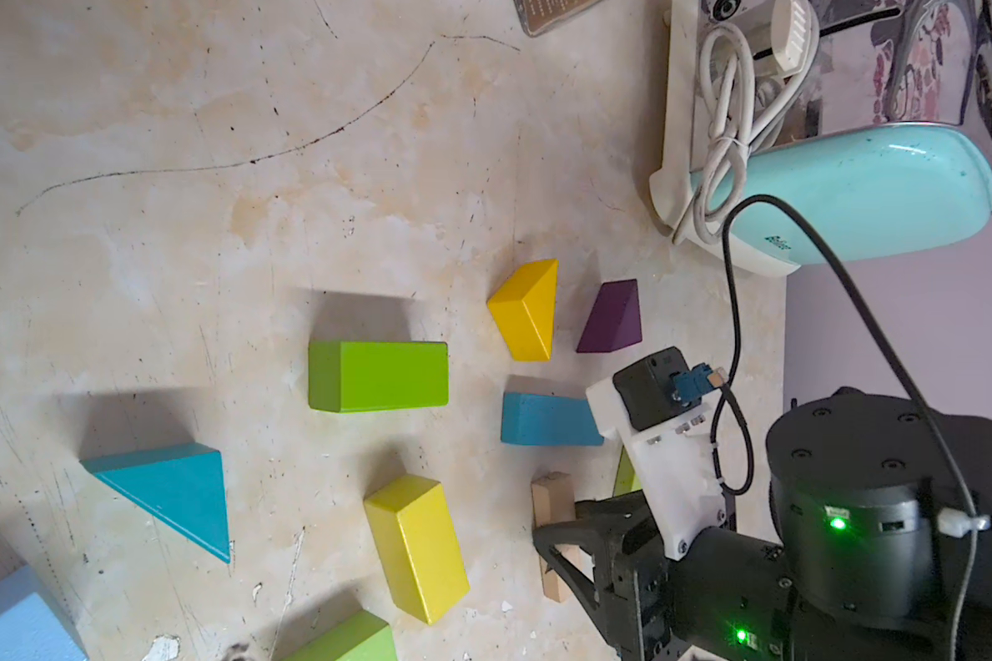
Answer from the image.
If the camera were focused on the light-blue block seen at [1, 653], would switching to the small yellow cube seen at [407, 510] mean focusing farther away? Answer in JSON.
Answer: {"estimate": "yes"}
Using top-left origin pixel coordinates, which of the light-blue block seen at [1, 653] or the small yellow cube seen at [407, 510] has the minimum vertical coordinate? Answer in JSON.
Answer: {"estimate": "the small yellow cube"}
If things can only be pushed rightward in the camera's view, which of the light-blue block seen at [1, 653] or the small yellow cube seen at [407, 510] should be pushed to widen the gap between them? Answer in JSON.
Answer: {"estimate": "the small yellow cube"}
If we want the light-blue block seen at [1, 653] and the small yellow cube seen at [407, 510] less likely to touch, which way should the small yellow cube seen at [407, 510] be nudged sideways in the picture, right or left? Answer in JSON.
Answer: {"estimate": "right"}
